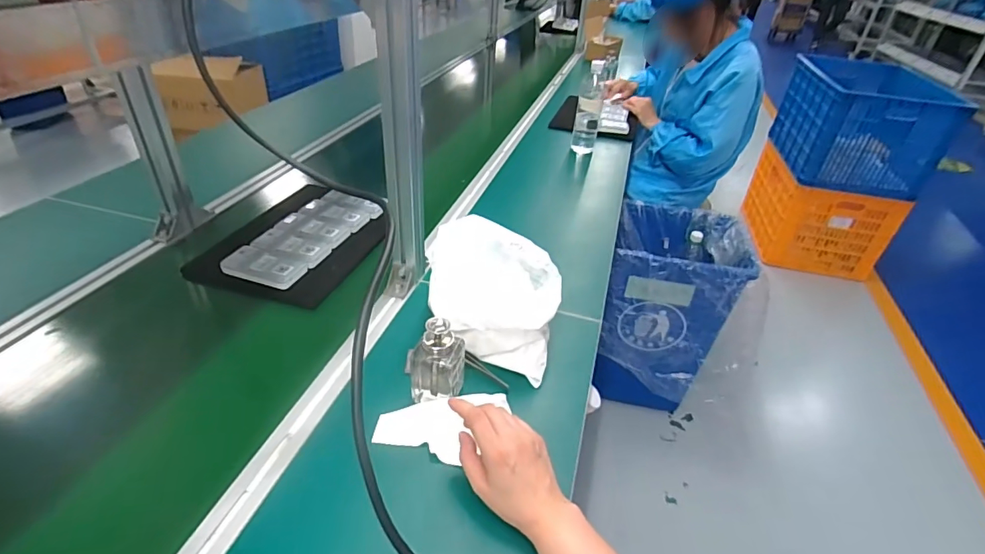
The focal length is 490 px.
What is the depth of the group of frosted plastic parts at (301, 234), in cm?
88.1
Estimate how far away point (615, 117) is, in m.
1.455
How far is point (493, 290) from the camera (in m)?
0.630
